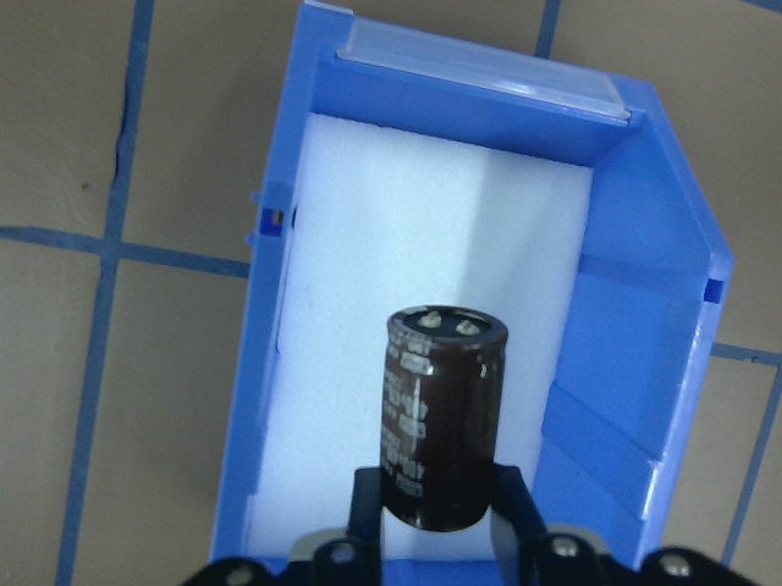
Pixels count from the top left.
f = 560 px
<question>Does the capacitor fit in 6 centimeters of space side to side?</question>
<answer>yep</answer>
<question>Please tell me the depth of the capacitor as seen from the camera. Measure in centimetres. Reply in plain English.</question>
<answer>Seen from the camera, the capacitor lies at a depth of 14.4 centimeters.</answer>
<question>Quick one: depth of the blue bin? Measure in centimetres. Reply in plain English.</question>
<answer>The camera sees the blue bin at a depth of 30.3 centimeters.</answer>
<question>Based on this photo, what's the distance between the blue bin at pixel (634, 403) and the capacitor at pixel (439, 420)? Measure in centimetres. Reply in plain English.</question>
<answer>Going straight from the blue bin to the capacitor covers 20.0 centimeters.</answer>
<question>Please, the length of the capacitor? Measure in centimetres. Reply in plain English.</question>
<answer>Measured end to end, the capacitor is approximately 6.0 centimeters.</answer>
